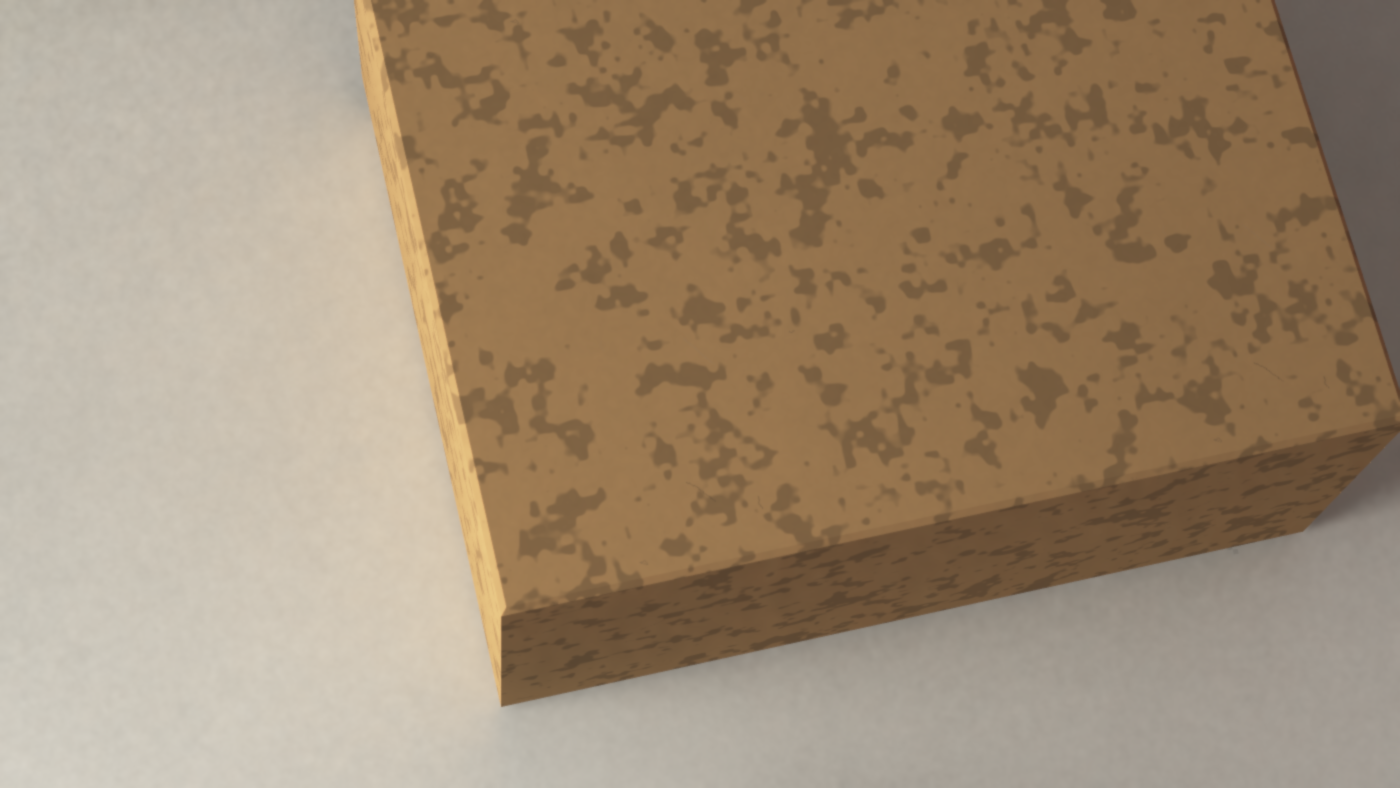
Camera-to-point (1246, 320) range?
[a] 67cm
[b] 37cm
b
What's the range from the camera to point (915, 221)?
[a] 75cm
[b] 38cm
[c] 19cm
b
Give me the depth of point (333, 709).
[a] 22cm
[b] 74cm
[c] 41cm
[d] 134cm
c
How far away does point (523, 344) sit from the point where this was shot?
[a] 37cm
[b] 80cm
a
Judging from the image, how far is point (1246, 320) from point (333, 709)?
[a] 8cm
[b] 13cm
b
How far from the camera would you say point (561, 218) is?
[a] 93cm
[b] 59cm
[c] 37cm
c
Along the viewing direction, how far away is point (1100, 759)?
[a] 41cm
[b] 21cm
a
